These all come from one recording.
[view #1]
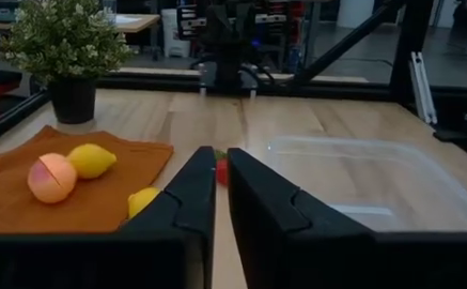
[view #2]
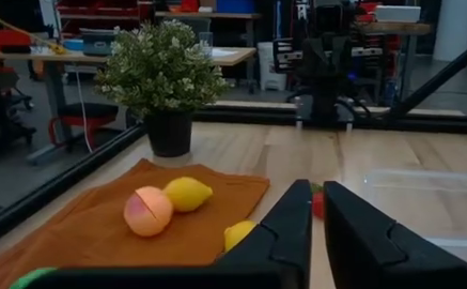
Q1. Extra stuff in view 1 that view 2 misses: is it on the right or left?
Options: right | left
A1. right

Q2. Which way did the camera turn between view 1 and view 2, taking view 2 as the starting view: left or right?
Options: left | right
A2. right

